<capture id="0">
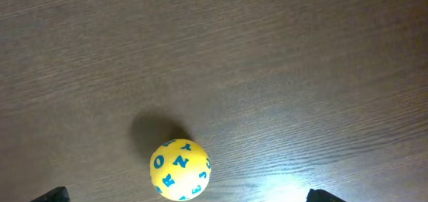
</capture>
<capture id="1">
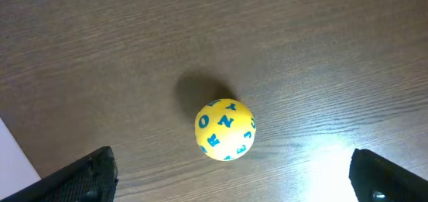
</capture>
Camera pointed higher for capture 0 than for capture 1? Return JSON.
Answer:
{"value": "yes"}
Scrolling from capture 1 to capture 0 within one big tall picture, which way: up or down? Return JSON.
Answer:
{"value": "up"}
